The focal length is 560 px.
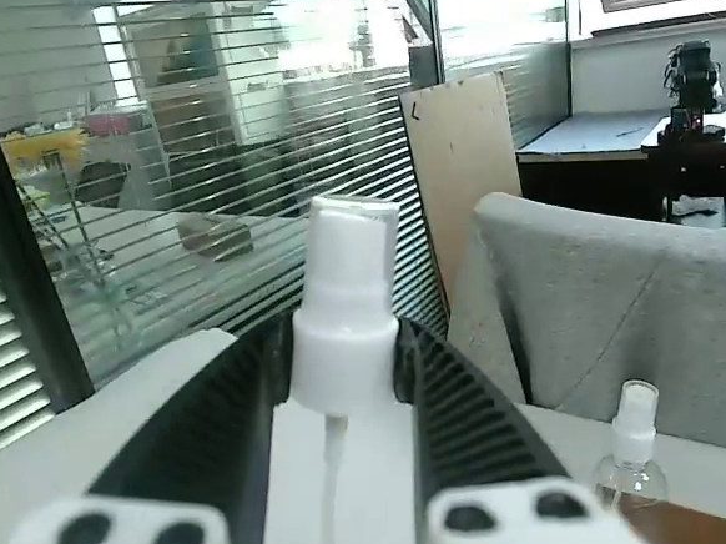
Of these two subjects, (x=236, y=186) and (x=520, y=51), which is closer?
(x=236, y=186)

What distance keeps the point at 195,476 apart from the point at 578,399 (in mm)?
485

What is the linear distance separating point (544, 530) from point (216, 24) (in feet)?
2.751

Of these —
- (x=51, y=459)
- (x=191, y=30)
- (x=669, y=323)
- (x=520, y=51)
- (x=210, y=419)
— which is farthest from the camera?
(x=520, y=51)

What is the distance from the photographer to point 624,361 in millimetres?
459

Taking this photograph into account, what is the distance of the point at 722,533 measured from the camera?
33.9 centimetres

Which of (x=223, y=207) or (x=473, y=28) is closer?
(x=223, y=207)

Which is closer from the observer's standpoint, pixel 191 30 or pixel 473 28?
pixel 191 30

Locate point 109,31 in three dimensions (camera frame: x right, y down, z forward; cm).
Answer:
(-30.2, -28.7, 67.9)

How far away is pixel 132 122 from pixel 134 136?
1.7 centimetres

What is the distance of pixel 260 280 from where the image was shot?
879 mm

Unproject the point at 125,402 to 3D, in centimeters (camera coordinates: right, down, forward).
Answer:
(-28.6, 15.7, 69.5)

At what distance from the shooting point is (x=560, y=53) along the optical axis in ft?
5.866

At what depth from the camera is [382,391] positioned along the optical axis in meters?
0.130

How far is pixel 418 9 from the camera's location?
1115 mm

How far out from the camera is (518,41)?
1.553 metres

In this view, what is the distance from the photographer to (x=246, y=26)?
824 millimetres

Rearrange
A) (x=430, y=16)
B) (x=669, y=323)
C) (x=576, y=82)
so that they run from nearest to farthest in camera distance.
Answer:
(x=669, y=323)
(x=430, y=16)
(x=576, y=82)

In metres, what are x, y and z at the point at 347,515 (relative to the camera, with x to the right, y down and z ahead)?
(-0.013, 0.203, 0.473)

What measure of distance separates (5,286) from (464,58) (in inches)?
43.04

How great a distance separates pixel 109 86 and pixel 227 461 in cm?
70.7

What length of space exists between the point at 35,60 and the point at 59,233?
19.1 cm

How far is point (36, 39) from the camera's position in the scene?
62.1cm
